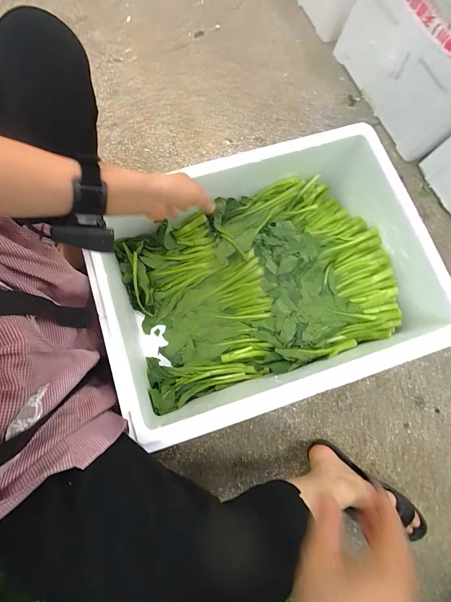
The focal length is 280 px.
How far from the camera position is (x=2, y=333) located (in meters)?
0.257

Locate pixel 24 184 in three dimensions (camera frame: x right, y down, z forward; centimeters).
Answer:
(-20.0, -11.4, 25.6)

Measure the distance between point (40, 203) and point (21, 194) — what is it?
0.018 meters

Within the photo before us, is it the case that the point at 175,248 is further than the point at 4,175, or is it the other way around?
the point at 175,248

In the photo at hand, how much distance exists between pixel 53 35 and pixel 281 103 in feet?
2.215

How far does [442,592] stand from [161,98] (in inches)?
52.50

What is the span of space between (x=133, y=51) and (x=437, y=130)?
0.859 metres

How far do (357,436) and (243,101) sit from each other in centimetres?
91.8

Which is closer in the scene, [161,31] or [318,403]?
[318,403]

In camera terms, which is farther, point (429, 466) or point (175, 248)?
point (429, 466)

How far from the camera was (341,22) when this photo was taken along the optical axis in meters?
0.832

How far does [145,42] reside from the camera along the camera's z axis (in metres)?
0.819

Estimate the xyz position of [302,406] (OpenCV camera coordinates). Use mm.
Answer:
(165, 237, 672)

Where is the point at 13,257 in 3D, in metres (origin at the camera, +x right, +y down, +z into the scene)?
(-0.267, -0.054, 0.325)

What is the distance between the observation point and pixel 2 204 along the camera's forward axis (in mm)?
254

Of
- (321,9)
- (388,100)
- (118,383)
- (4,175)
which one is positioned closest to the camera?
(4,175)

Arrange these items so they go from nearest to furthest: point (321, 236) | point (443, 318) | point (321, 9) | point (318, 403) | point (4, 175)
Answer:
point (4, 175) < point (443, 318) < point (321, 236) < point (318, 403) < point (321, 9)

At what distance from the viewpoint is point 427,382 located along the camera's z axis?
28.45 inches

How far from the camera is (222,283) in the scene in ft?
1.951

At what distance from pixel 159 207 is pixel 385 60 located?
0.795m

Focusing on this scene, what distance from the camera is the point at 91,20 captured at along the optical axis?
79.8cm

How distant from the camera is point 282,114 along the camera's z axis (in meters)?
0.814

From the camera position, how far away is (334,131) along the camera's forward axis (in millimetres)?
557
